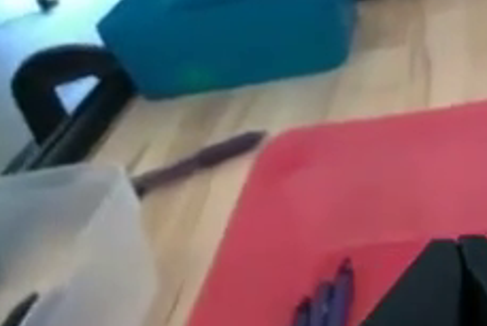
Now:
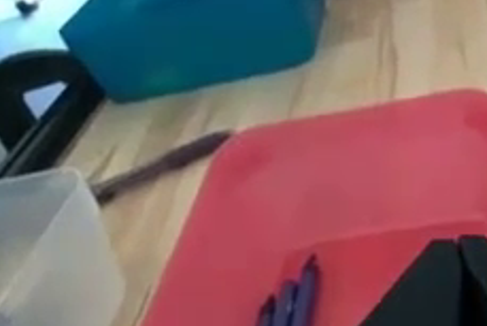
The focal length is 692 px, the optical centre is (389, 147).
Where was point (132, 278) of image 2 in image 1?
[166, 273]
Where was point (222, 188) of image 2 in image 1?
[262, 188]
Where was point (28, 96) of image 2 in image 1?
[60, 90]
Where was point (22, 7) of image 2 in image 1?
[42, 2]
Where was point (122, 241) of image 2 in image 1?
[155, 236]
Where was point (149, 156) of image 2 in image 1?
[182, 153]
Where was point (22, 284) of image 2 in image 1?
[66, 274]
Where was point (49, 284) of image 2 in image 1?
[91, 275]
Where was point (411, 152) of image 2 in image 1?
[452, 159]
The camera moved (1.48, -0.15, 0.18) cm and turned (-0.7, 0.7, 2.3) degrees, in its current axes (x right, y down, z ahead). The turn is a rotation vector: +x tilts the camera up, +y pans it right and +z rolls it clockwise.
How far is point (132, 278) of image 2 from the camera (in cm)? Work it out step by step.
In image 1: (166, 273)
Lens distortion: small
Corrected for the turn = (166, 273) rotated by (0.7, -0.7, -2.3) degrees = (162, 274)
Disparity in x = 162 - 132 = 30 px
Pixels from centre = 162 - 389 = -227 px
Depth = (focal length * move right - pixels from centre * move ahead) / disparity = (692 * 1.48 - (-227) * 0.18) / 30 = (1024.16 - (-40.86)) / 30 = 1065.02 / 30 = 35.5 cm
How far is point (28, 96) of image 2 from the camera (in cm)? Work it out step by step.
In image 1: (60, 90)
Lens distortion: small
Corrected for the turn = (60, 90) rotated by (0.7, -0.7, -2.3) degrees = (47, 95)
Disparity in x = 47 - 28 = 19 px
Pixels from centre = 47 - 389 = -342 px
Depth = (focal length * move right - pixels from centre * move ahead) / disparity = (692 * 1.48 - (-342) * 0.18) / 19 = (1024.16 - (-61.56)) / 19 = 1085.72 / 19 = 57.1 cm
